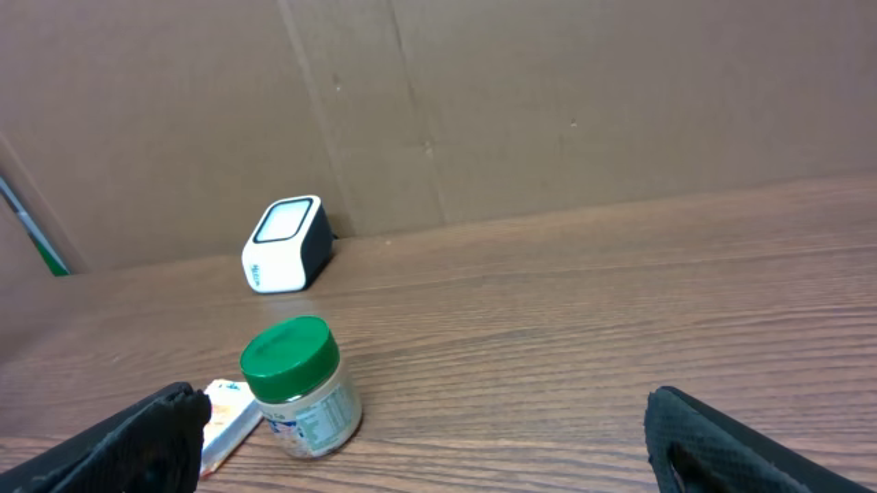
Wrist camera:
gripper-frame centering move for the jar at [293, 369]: 0.093 meters to the left; 0.124 meters down.
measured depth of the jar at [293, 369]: 0.291 meters.
